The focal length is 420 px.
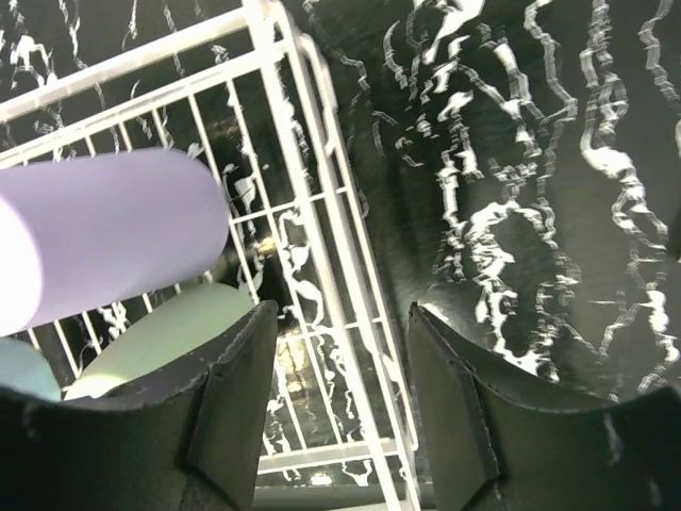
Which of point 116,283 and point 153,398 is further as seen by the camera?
point 116,283

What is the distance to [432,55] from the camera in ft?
0.87

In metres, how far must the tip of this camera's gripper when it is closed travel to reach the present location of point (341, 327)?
0.17

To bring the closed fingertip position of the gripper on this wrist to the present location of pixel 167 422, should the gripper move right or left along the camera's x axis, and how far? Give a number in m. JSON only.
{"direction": "left", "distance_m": 0.024}

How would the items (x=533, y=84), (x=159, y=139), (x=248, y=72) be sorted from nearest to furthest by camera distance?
(x=533, y=84)
(x=248, y=72)
(x=159, y=139)

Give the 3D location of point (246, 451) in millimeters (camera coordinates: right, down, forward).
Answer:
(-25, 49, 106)

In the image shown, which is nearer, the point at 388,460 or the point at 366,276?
the point at 366,276

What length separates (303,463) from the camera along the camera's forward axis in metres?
0.35

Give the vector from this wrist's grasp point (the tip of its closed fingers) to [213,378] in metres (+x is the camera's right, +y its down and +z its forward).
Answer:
(-0.025, 0.004, -0.065)

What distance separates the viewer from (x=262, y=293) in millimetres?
322

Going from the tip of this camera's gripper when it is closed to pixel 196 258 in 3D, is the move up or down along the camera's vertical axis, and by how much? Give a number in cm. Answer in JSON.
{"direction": "up", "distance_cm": 2.1}

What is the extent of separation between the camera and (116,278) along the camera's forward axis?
0.633ft

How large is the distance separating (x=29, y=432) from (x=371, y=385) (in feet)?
0.98

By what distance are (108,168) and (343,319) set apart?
0.18 metres

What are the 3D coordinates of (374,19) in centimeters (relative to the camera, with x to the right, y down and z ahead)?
(1.9, -15.6, 26.8)

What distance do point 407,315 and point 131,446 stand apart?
26.6 cm

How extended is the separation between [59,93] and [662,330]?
46.9 centimetres

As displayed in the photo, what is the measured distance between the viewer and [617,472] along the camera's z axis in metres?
0.04

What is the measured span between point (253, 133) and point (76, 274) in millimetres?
166

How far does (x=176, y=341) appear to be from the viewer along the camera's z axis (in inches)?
8.88

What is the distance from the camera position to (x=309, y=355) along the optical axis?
32.6 cm

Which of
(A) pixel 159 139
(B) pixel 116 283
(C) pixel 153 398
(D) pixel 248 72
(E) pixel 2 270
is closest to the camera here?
(C) pixel 153 398

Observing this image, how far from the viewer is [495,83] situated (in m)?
0.26

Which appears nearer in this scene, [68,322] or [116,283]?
[116,283]

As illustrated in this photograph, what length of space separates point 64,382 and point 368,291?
291 millimetres

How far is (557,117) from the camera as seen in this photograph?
0.26m

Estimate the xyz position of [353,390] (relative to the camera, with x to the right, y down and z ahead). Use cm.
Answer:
(0.7, 10.1, 32.5)
